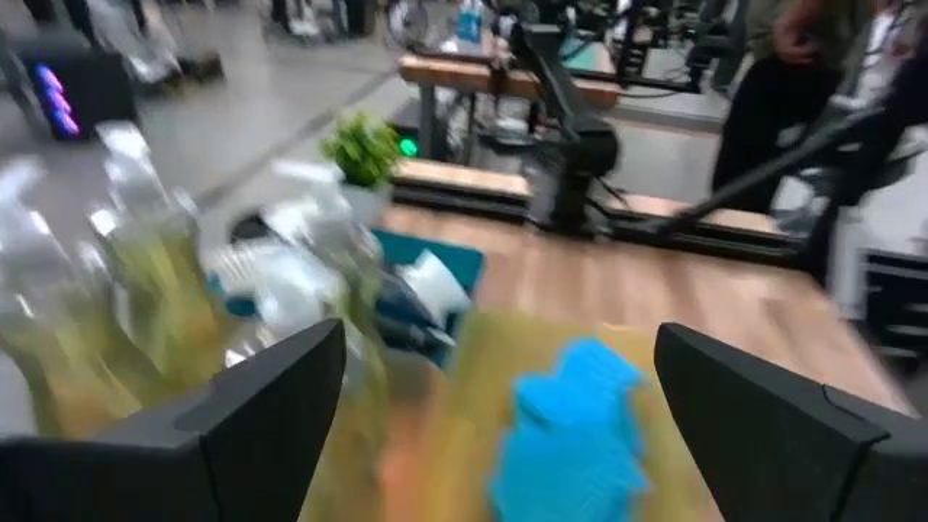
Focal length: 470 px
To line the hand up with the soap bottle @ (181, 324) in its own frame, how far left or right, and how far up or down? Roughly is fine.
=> left 22 cm, down 10 cm
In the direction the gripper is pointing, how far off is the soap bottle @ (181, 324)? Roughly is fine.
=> 21 cm
